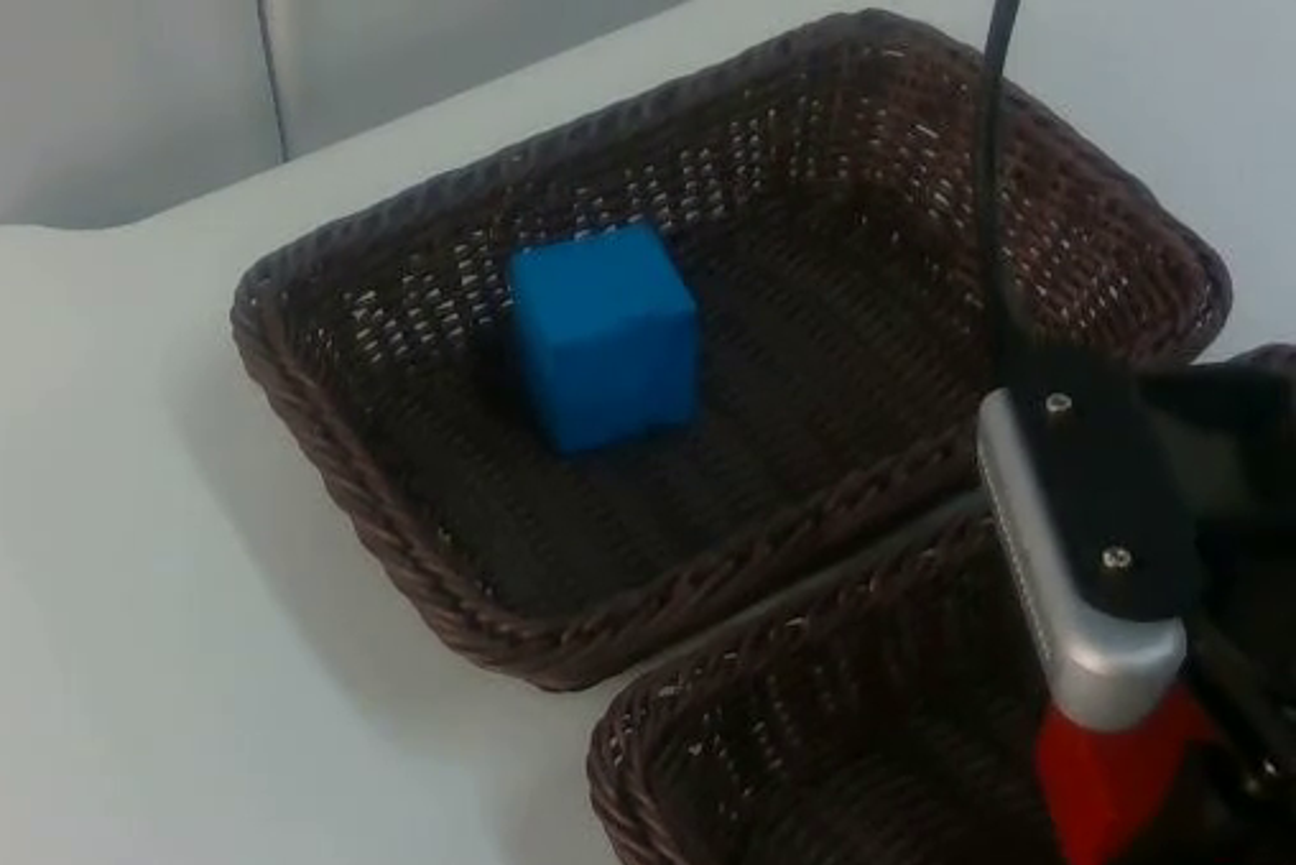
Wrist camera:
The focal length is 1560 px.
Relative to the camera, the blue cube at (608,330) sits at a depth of 502 millimetres.
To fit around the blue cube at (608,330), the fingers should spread 59 millimetres.
